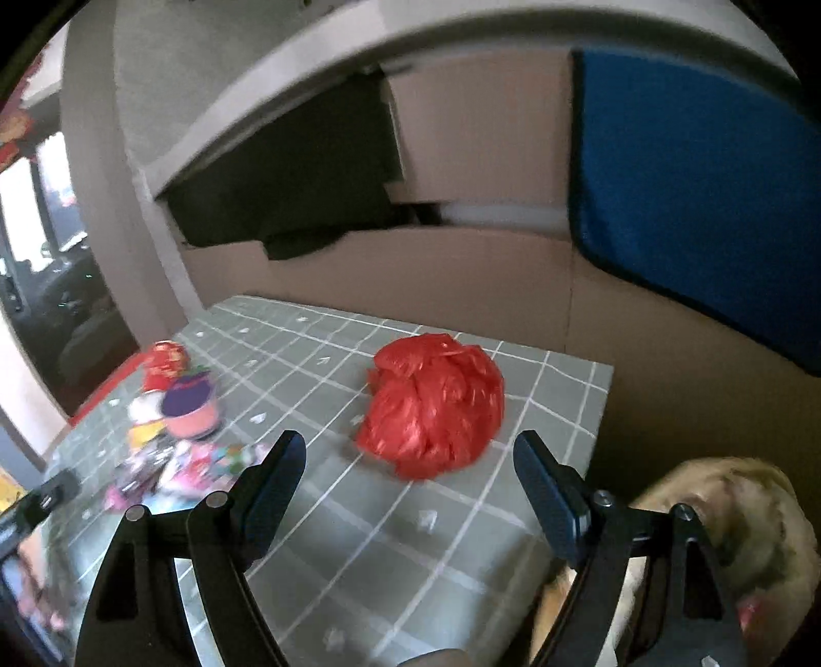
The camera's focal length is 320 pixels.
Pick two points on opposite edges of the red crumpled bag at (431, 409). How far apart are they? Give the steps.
True size ≈ 10.8 cm
Endpoints: (414, 481), (450, 335)
Size in pixels = √((450 − 414)² + (481 − 335)²) = 150 px
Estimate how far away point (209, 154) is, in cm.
38.8
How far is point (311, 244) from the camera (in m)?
0.373
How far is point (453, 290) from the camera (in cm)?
31.2
